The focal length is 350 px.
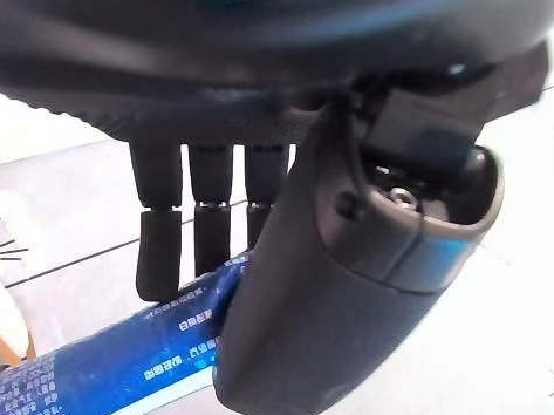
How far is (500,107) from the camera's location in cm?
5.5

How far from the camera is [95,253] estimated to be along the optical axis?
1.881 ft

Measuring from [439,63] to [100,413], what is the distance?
0.375 ft

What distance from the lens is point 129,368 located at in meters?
0.100

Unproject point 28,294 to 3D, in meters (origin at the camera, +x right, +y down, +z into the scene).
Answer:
(-0.402, 0.141, 0.539)

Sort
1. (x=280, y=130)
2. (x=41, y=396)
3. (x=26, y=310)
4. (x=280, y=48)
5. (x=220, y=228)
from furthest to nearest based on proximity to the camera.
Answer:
(x=26, y=310) > (x=220, y=228) > (x=41, y=396) > (x=280, y=130) > (x=280, y=48)

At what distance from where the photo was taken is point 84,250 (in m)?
0.562

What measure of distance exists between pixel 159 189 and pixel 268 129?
0.071 m

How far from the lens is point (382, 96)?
0.053m

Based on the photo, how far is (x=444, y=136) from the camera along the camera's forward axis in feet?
0.181

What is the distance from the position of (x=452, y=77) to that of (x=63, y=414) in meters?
0.120

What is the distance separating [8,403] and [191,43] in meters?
0.114

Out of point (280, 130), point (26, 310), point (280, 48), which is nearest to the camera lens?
point (280, 48)

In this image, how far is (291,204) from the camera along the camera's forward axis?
6.0cm

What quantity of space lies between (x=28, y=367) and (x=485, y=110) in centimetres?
13.3

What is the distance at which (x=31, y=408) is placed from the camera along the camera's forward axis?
0.093 m

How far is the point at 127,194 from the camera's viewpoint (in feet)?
1.833

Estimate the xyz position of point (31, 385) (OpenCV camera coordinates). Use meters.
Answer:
(-0.073, 0.053, 0.097)

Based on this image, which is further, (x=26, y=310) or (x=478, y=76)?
(x=26, y=310)

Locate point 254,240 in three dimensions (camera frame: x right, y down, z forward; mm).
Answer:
(-9, 13, 138)

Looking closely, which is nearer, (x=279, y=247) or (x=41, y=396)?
(x=279, y=247)

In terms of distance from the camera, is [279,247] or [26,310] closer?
[279,247]

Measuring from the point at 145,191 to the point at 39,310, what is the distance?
58.8cm
